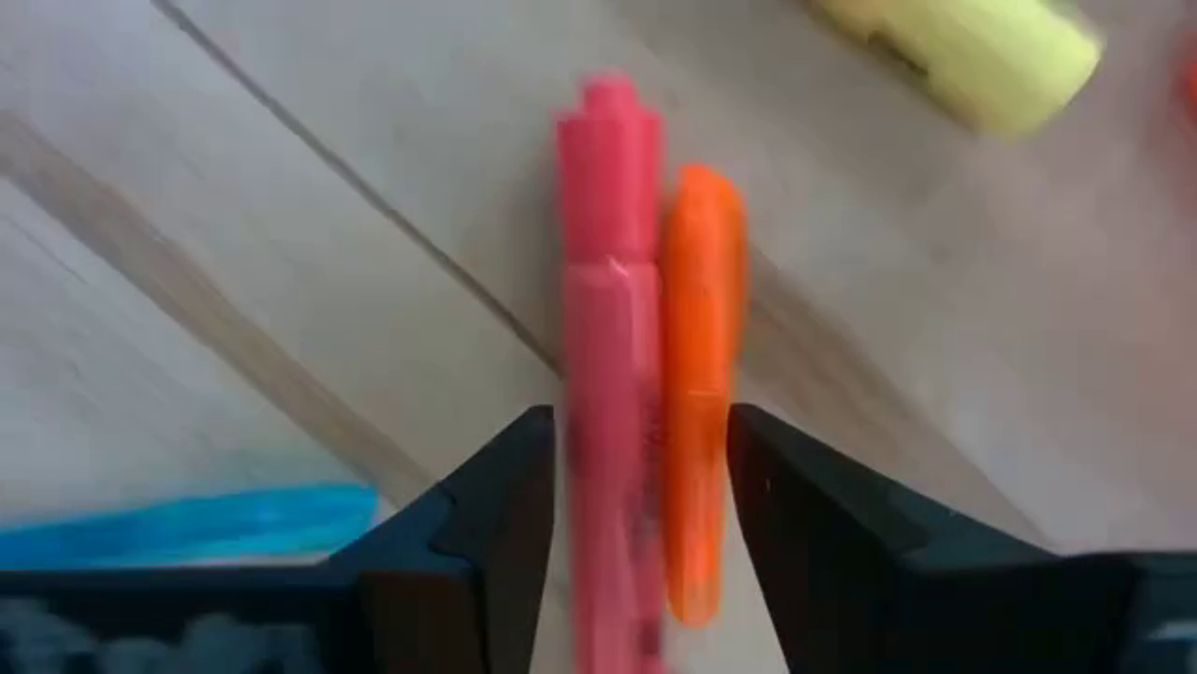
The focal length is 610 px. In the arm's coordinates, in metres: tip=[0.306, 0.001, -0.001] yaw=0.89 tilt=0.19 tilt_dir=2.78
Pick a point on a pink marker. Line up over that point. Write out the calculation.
Pink marker: at (608, 133)
Going straight down, the gripper lands at: (653, 435)
Error right in the image ≈ -0.008 m
Error up in the image ≈ 0.051 m
Image right, in the arm's axes = (cos(yaw), sin(yaw)) = (cos(0.89), sin(0.89)) = (0.629, 0.777)
Image up, in the arm's axes = (-sin(yaw), cos(yaw)) = (-0.777, 0.629)
Move = error right × image right + error up × image up = -0.008 × (0.629, 0.777) + 0.051 × (-0.777, 0.629) = (-0.045, 0.026) m
Target = tip + move = (0.306, 0.001) + (-0.045, 0.026) = (0.261, 0.027) m
Length of the move = √((-0.045)² + 0.026²) = 0.052 m
Lined up before moving (within 0.02 m)? 0.052 ≥ 0.02, so no
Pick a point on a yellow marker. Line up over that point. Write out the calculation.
Yellow marker: at (999, 55)
Going straight down, the gripper lands at: (653, 435)
Error right in the image ≈ 0.051 m
Error up in the image ≈ 0.063 m
Image right, in the arm's axes = (cos(yaw), sin(yaw)) = (cos(0.89), sin(0.89)) = (0.629, 0.777)
Image up, in the arm's axes = (-sin(yaw), cos(yaw)) = (-0.777, 0.629)
Move = error right × image right + error up × image up = 0.051 × (0.629, 0.777) + 0.063 × (-0.777, 0.629) = (-0.017, 0.079) m
Target = tip + move = (0.306, 0.001) + (-0.017, 0.079) = (0.289, 0.080) m
Length of the move = √((-0.017)² + 0.079²) = 0.081 m
Lined up before moving (within 0.02 m)? 0.081 ≥ 0.02, so no
